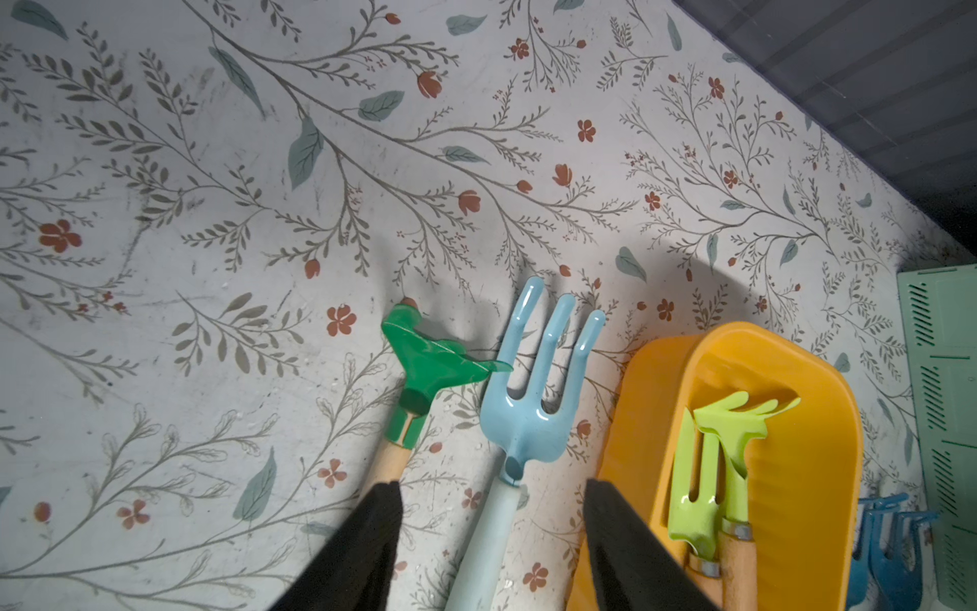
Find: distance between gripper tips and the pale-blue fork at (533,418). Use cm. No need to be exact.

13 cm

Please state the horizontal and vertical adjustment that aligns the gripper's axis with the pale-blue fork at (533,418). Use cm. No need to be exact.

right 3 cm, down 7 cm

